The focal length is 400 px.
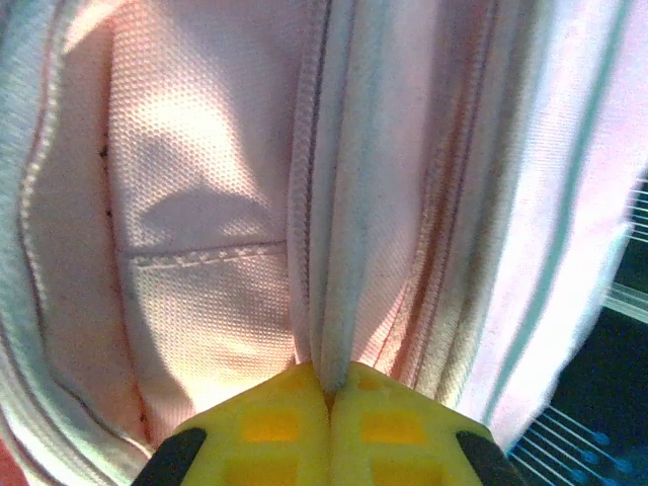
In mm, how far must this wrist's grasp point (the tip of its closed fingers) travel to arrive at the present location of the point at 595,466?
773

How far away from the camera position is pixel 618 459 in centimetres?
62.9

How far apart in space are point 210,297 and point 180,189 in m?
0.024

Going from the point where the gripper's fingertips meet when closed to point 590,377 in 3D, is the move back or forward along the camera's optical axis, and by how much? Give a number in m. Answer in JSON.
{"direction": "forward", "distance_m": 0.618}

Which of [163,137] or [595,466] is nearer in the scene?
[163,137]

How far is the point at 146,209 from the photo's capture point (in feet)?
0.247

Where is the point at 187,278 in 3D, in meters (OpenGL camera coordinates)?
(-0.028, -0.008, -0.082)

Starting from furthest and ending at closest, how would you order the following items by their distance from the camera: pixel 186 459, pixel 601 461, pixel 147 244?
pixel 601 461 → pixel 147 244 → pixel 186 459

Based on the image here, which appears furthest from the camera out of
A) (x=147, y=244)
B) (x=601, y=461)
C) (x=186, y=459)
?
(x=601, y=461)

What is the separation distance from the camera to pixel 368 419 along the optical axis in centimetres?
6.5

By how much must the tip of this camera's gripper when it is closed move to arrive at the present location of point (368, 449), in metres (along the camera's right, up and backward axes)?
(0.005, 0.003, 0.035)

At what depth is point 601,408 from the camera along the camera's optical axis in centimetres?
67.6

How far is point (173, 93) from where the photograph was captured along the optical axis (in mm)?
68

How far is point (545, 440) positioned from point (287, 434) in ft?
2.621

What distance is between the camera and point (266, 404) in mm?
71

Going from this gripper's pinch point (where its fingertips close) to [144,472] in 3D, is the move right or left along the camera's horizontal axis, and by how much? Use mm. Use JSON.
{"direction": "left", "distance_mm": 26}

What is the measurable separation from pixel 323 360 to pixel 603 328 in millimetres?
870

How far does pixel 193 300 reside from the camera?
8.4cm

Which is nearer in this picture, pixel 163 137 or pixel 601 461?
pixel 163 137

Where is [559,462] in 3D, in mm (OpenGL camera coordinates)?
(397, -370, -656)

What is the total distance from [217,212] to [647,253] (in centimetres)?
79.7

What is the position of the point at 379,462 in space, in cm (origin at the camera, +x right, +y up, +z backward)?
(0.8, -3.2, -5.7)

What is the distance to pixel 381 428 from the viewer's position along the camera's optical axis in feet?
0.212

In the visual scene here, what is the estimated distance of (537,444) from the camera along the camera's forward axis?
68.2cm

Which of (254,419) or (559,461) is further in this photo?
(559,461)

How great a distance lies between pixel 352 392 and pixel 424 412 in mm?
14

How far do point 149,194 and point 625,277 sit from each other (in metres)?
0.883
